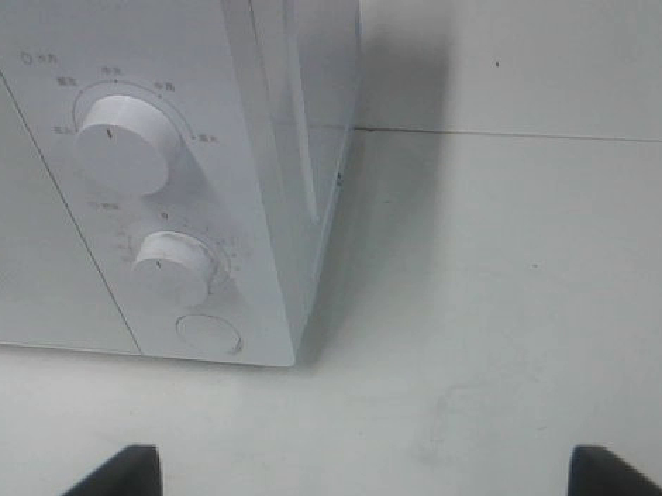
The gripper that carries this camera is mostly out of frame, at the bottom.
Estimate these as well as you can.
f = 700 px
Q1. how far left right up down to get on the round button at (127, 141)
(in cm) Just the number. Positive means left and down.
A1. [8.7, -3.6]

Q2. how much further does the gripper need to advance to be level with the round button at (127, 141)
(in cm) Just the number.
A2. 17.4

